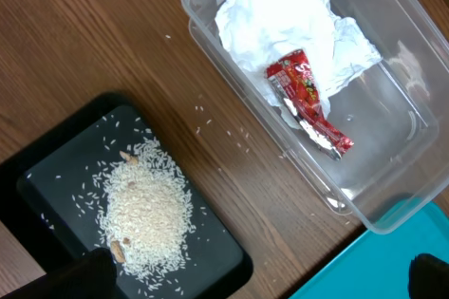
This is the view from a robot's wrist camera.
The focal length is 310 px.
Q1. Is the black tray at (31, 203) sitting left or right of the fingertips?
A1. Left!

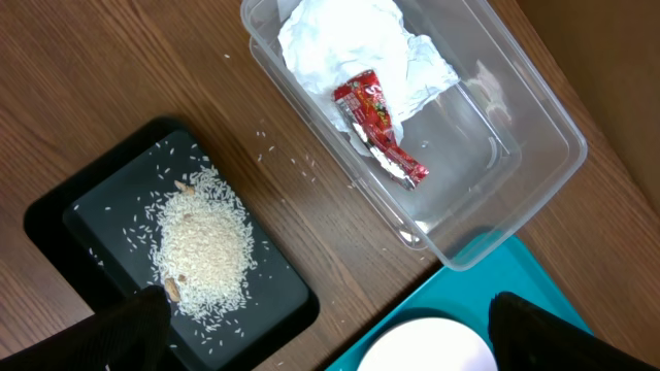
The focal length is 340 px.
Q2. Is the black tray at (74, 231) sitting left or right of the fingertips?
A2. Left!

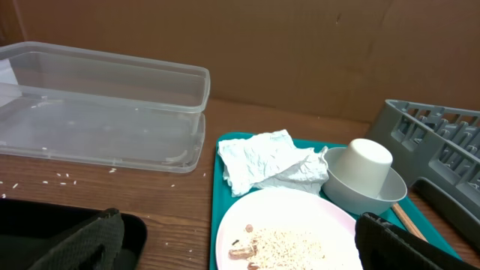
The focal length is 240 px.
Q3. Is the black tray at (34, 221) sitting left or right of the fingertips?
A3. Left!

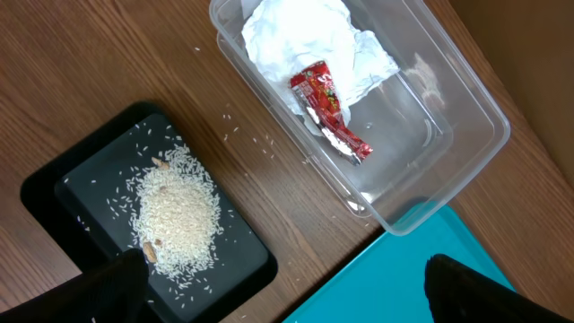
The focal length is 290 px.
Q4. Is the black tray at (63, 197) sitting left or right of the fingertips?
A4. Left!

